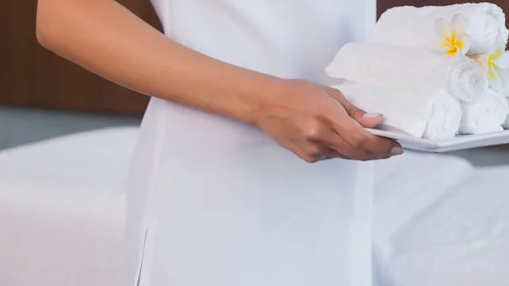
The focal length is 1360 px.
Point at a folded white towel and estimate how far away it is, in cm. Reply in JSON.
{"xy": [408, 68], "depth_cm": 149.0}
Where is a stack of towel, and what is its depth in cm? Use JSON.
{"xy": [441, 73], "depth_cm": 144.1}
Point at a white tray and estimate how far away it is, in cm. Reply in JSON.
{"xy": [493, 138], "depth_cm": 137.8}
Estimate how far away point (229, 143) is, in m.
1.462
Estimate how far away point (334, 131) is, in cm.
132.9
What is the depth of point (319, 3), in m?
1.507
